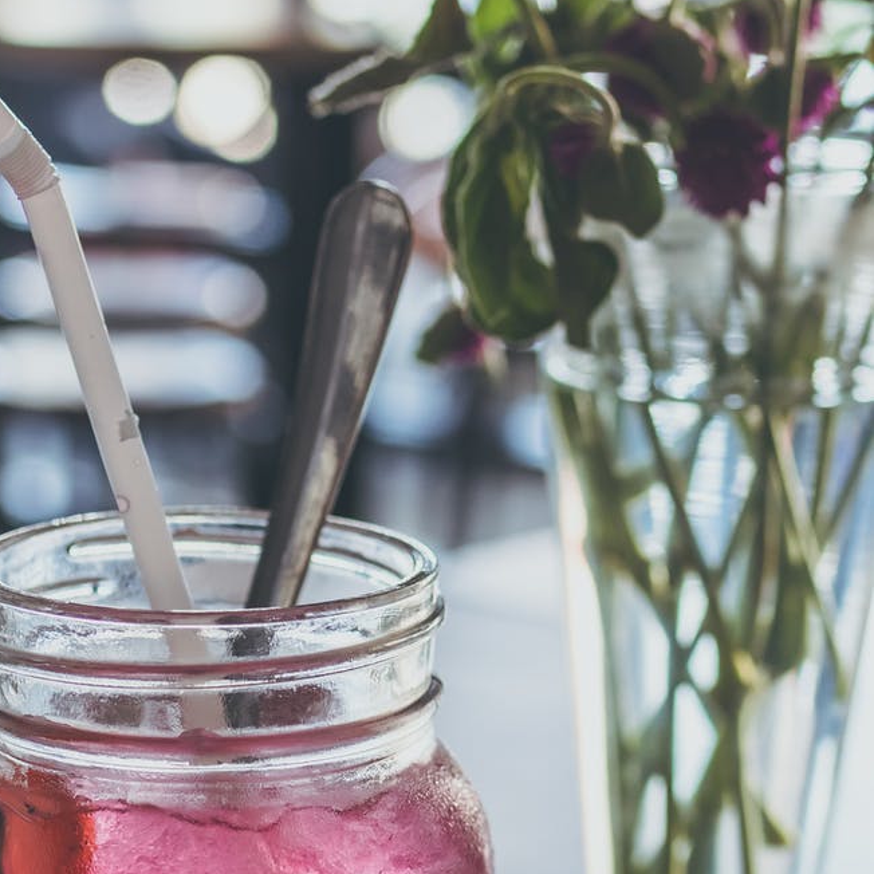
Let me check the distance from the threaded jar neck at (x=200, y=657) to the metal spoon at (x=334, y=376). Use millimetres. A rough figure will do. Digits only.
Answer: 70
